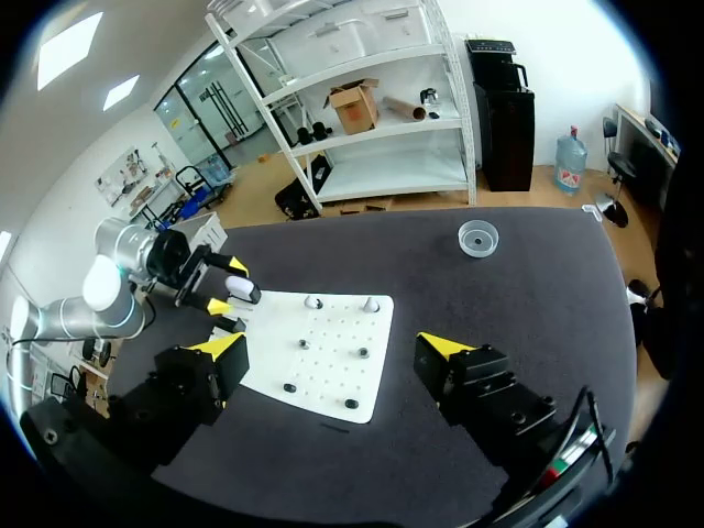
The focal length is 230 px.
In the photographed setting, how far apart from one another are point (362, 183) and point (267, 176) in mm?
1839

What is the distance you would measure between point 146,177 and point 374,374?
503.8 cm

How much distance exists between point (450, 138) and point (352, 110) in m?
0.885

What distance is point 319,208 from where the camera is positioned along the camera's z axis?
1.778 meters

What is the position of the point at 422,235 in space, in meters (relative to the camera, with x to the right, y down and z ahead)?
(0.129, -0.031, 0.339)

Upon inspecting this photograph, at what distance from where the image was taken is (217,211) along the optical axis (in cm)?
289.1

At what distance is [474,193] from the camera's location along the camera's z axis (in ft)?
4.092

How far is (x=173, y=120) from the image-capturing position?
10.285 ft

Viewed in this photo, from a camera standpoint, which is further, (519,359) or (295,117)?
(295,117)

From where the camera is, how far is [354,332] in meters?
0.274

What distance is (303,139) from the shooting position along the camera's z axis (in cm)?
137.0

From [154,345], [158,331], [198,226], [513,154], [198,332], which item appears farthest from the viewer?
[513,154]

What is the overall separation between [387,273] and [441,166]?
142.6 cm

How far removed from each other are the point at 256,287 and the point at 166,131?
5248 millimetres

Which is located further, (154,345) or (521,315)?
(154,345)

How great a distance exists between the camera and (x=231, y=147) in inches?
144.69

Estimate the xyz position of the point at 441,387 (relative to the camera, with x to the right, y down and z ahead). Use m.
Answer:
(0.040, 0.051, 0.074)

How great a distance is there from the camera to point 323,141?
50.98 inches

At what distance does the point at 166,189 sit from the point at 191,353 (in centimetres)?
510.6

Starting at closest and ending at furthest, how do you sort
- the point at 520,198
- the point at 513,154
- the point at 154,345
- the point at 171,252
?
the point at 171,252
the point at 154,345
the point at 513,154
the point at 520,198

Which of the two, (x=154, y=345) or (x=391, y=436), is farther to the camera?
(x=154, y=345)

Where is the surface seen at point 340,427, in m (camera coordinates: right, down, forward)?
(0.002, 0.187, 0.205)

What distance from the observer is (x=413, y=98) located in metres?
1.277
